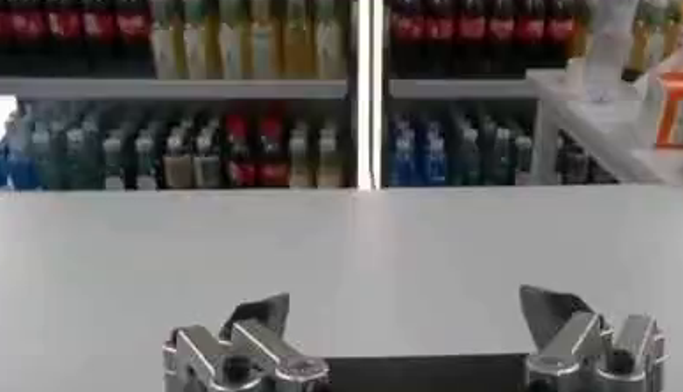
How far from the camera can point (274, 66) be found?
4.379 ft

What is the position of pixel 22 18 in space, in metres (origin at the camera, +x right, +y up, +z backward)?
(-0.676, 0.378, -1.291)

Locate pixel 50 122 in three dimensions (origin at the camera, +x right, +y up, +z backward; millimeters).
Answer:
(-729, 185, -1531)

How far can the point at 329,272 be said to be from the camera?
0.489 metres

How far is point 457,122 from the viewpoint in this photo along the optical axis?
1.459 m

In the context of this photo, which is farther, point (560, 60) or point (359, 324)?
point (560, 60)

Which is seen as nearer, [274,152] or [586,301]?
[586,301]

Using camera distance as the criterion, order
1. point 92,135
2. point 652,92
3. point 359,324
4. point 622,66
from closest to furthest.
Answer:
point 359,324 → point 652,92 → point 622,66 → point 92,135

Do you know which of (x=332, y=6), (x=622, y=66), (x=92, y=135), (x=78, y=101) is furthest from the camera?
(x=78, y=101)

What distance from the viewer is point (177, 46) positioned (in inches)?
52.05

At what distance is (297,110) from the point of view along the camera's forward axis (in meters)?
1.555

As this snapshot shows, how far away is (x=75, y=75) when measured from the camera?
1.331m

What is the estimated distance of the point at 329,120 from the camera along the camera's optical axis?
1535mm

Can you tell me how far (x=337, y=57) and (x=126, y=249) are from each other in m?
0.889

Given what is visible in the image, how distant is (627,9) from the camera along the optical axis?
0.894 meters

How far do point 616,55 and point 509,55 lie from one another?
41.4 centimetres

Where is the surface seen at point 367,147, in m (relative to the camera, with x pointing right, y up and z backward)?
(0.061, 0.108, -1.296)

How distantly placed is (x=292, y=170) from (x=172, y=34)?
0.402 m

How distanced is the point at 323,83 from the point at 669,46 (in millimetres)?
823

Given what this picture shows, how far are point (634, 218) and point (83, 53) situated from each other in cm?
120.5

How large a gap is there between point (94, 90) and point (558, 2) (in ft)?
3.467

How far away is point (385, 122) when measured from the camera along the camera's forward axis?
1.285m

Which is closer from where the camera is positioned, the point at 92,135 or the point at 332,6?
the point at 332,6
